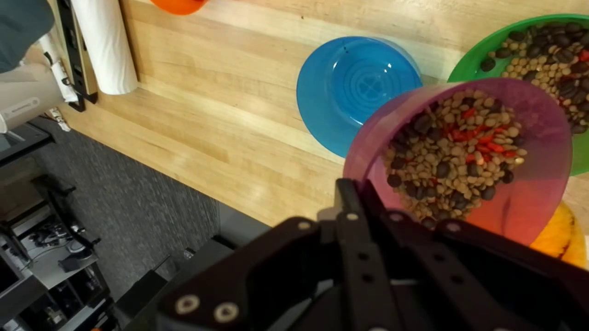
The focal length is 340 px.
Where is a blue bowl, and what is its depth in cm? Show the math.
Position in the image: (359, 70)
Endpoints: (306, 125), (395, 43)
Apparent size = √((395 - 306)² + (125 - 43)²) = 121 px
Real size ≈ 11.4 cm
Distance = focal length × real size / apparent size = 340 × 11.4 / 121 = 32.0 cm
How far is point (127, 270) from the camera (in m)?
4.360
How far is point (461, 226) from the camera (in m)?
0.118
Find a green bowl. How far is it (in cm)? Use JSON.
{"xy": [467, 71], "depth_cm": 26.8}
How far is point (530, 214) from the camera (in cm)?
18.9
